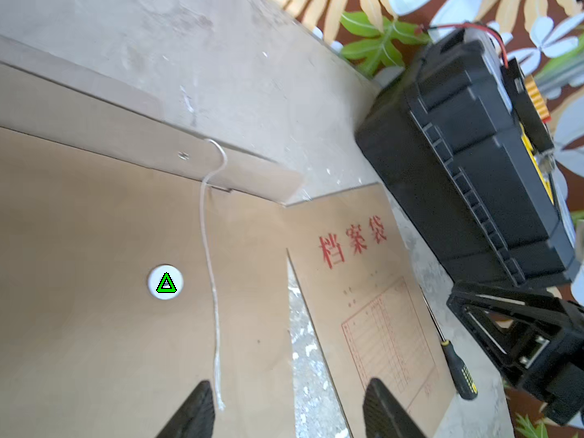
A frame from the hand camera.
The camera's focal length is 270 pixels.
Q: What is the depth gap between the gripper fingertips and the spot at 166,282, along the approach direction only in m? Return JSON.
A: {"answer_m": 0.112}
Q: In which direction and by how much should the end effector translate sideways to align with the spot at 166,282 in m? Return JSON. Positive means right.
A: {"right_m": -0.098}
